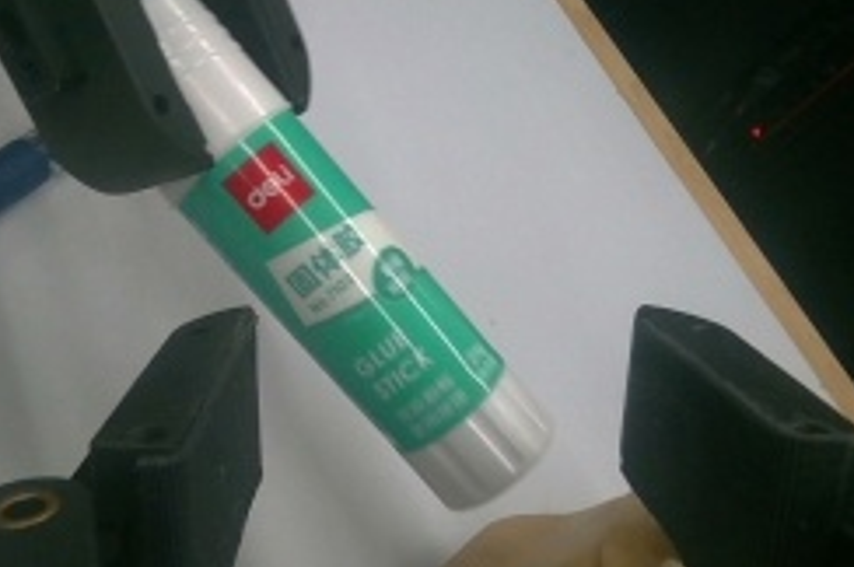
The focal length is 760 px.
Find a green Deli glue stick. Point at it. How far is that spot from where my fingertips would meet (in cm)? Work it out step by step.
Where the fingertips would meet: pixel (424, 373), depth ≈ 11.2 cm
Green Deli glue stick: pixel (278, 208), depth ≈ 11.2 cm
Forward = object depth - fingertip depth = 11.2 - 11.2 = 0.0 cm
Right of the fingertips ≈ -2.2 cm
Down from the fingertips ≈ -2.4 cm
Straight-line distance = √(forward² + right² + down²) = √(0.0² + (-2.2)² + (-2.4)²) = 3.3 cm
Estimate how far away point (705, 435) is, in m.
0.082
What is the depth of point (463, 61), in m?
0.359
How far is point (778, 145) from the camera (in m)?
1.868
